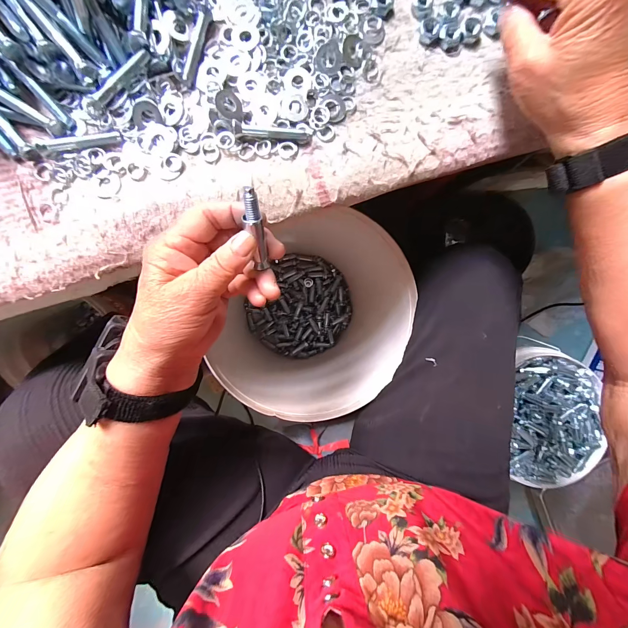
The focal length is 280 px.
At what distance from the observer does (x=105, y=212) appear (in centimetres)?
22.0

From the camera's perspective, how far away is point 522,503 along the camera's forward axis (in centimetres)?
84.7

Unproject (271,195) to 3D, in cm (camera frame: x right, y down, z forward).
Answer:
(-3.4, -9.6, 22.8)

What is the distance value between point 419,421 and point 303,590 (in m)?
0.207

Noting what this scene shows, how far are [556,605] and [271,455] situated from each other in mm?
289

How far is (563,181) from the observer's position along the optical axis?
0.660ft

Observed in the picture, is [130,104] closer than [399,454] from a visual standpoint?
Yes

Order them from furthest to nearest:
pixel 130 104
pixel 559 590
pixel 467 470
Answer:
pixel 467 470, pixel 130 104, pixel 559 590

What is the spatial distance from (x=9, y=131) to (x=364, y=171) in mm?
272

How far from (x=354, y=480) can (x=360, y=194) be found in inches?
12.14

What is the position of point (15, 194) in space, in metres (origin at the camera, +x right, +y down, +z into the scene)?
(-0.233, -0.093, 0.220)

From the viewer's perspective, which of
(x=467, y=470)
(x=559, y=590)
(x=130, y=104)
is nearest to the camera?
(x=559, y=590)

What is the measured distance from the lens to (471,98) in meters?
0.240

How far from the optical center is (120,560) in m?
0.221

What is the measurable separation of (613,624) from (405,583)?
0.354 ft

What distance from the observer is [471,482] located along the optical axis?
0.326 metres

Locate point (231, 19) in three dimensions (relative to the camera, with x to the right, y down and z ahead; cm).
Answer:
(-6.6, -23.3, 22.3)

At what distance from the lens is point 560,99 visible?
182 millimetres

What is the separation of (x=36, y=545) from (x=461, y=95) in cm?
46.6

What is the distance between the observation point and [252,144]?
0.230m

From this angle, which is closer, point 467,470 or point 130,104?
point 130,104

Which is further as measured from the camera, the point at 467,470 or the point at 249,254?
the point at 467,470

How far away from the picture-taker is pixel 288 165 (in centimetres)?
23.0
